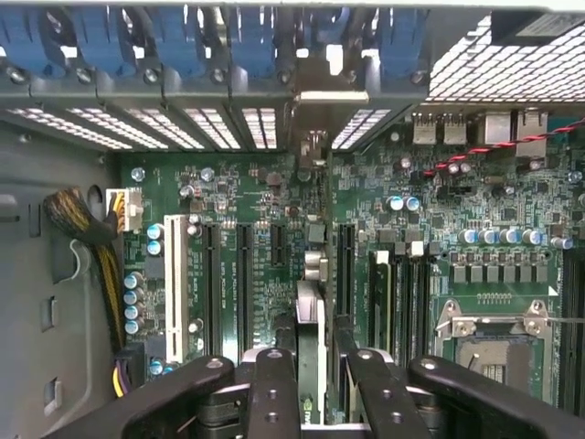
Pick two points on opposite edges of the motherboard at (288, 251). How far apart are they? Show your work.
Actual size ≈ 27.6 cm
Opposite edges: (125, 241), (565, 268)
Size in the image = √((565 − 125)² + (268 − 241)²) = 441 px
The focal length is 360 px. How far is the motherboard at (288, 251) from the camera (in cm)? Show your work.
Depth = focal length × actual size ÷ size in the image = 360 × 27.6 ÷ 441 = 22.5 cm
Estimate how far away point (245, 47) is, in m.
0.097
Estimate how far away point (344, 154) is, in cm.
22.1
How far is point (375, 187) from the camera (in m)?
0.221
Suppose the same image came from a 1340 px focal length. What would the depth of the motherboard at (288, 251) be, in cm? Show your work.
Depth = focal length × actual size ÷ size in the image = 1340 × 27.6 ÷ 441 = 83.9 cm
